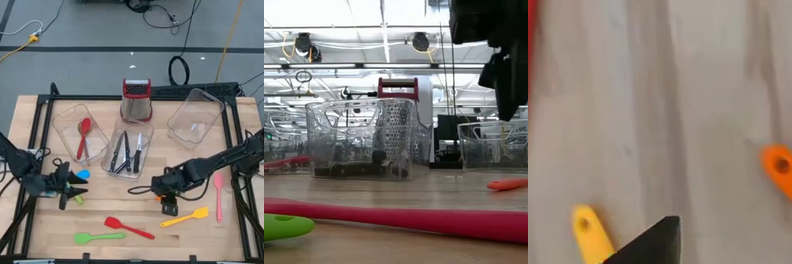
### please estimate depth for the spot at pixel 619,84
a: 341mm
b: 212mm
b: 212mm

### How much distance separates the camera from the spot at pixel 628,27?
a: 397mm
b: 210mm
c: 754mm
b: 210mm

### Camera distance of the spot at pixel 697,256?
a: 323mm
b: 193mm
b: 193mm

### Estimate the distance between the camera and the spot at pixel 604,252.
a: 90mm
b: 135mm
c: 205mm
c: 205mm

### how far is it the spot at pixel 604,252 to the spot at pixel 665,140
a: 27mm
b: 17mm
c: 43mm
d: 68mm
d: 68mm

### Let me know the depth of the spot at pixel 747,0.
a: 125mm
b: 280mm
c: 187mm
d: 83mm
c: 187mm

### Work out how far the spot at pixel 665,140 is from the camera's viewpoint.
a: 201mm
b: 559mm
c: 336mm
a: 201mm

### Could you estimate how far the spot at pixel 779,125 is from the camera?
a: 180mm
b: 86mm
a: 180mm

